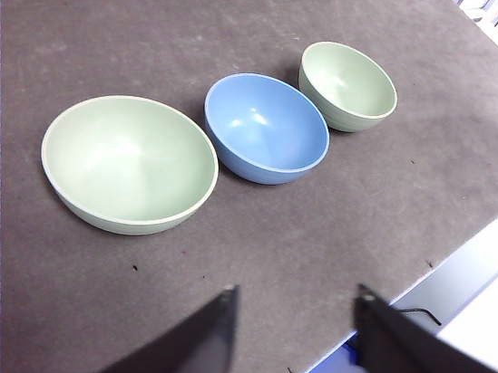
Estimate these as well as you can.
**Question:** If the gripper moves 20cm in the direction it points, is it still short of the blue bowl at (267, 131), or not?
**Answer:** yes

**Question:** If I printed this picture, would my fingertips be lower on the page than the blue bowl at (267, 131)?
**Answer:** Yes.

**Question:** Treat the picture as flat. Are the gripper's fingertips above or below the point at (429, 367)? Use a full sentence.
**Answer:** The gripper's fingertips appear above the point at (429, 367) in the picture.

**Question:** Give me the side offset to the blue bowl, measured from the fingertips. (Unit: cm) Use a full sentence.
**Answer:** Laterally, the blue bowl lies away from the gripper tips by 3.6cm left.

